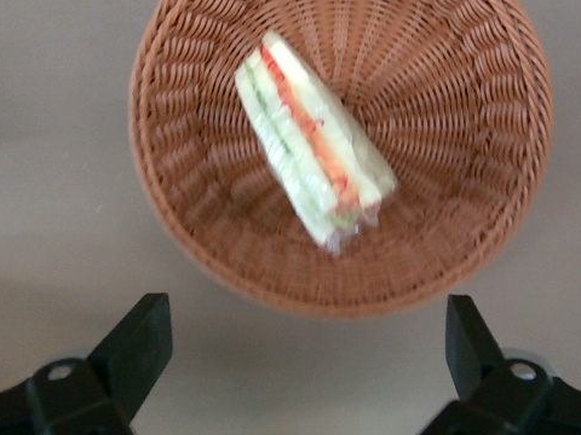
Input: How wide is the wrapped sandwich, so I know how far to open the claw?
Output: 5.8cm
